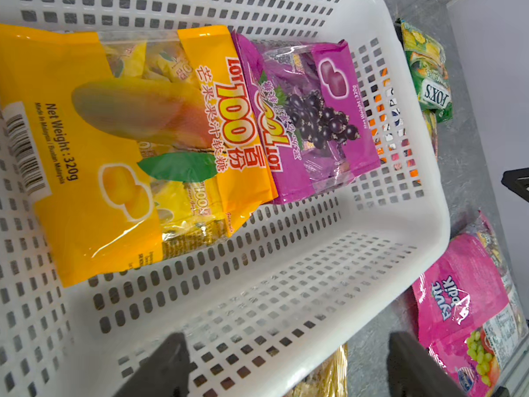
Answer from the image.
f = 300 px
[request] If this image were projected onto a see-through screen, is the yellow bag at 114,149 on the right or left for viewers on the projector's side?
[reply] Left.
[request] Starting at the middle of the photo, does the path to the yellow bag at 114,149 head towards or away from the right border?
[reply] Away from.
